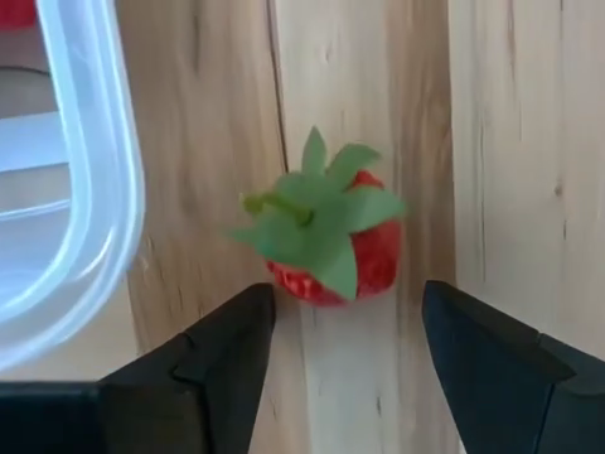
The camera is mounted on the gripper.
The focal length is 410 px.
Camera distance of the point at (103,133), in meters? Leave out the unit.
0.091
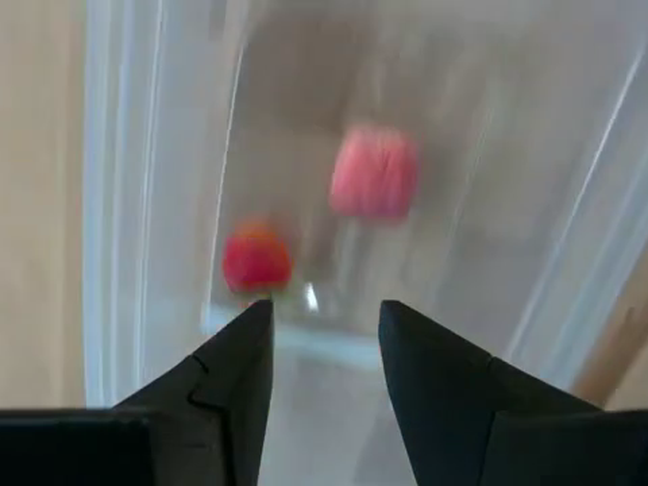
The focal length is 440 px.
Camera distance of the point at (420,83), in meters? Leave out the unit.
0.131
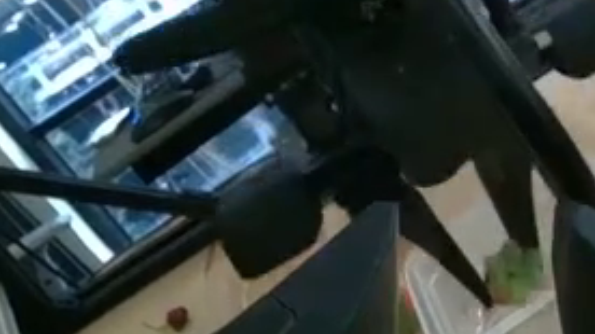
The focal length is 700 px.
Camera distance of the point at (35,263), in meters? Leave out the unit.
0.863
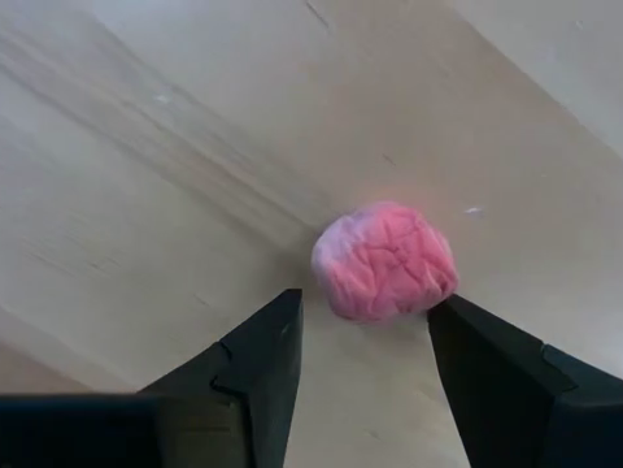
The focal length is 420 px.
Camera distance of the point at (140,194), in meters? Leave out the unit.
0.109
